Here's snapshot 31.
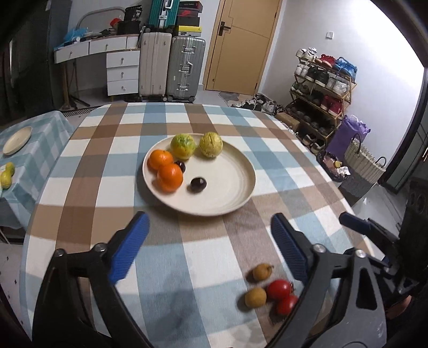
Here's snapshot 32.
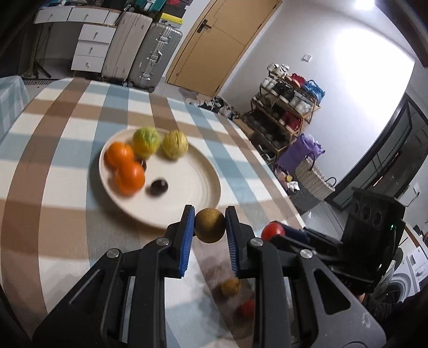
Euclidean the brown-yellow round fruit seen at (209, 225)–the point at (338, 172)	2.00 m
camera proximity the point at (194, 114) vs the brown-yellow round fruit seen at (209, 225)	the brown-yellow round fruit seen at (209, 225)
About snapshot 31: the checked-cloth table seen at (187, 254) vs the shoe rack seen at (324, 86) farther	the shoe rack
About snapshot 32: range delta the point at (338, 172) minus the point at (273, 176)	0.90 m
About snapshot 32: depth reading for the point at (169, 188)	0.29 m
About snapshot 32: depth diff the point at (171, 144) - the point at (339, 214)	-1.84 m
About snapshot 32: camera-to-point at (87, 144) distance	0.25 m
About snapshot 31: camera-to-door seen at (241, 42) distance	2.08 m
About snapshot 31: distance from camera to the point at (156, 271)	0.19 m
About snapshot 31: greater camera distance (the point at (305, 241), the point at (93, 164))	the point at (93, 164)
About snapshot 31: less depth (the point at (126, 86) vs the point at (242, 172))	the point at (242, 172)
